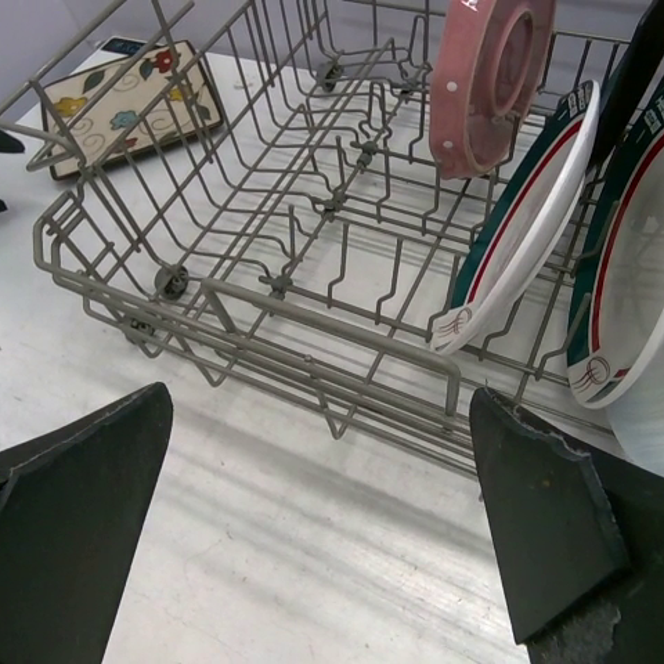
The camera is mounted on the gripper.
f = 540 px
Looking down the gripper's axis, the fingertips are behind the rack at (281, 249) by 12in.
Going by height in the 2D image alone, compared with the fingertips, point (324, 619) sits lower.
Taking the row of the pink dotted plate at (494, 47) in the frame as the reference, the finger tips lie below it.
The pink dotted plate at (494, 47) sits 15in from the camera.
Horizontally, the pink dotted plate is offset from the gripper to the right.
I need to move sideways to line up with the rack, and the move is 2in to the left.
